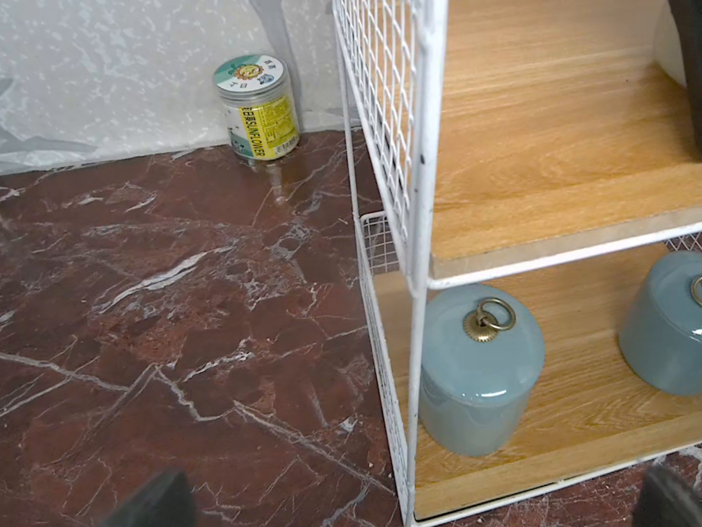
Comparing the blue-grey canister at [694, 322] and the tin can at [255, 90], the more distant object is the tin can.
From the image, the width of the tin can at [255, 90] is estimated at 0.074 m.
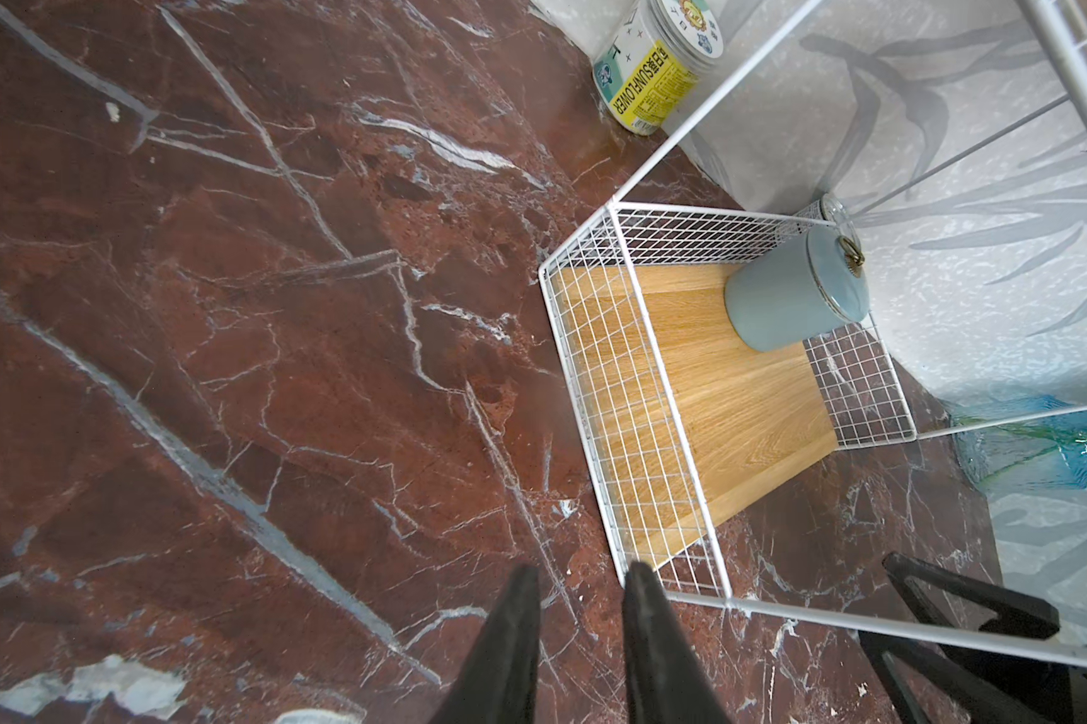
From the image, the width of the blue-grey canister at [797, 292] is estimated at 0.076 m.
